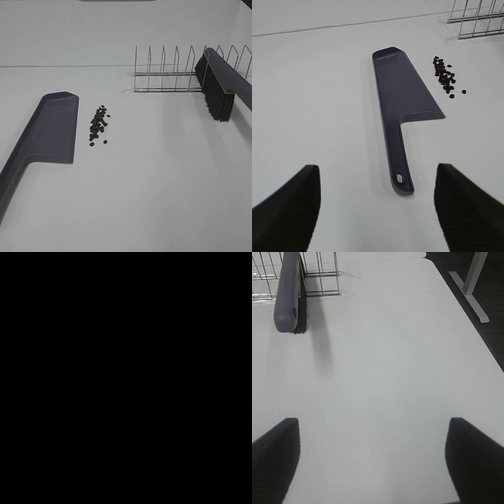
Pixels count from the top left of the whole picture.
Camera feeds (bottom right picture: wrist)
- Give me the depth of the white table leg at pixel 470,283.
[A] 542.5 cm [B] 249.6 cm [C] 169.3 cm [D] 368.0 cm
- [C]
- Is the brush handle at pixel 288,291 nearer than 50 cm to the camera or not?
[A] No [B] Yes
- [B]
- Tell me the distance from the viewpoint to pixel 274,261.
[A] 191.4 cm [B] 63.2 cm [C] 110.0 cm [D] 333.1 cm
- [B]
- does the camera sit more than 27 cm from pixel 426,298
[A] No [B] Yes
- [B]
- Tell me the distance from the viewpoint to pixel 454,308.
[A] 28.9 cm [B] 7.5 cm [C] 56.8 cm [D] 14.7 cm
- [C]
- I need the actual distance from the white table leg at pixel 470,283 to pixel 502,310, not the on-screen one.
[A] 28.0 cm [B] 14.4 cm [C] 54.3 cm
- [A]
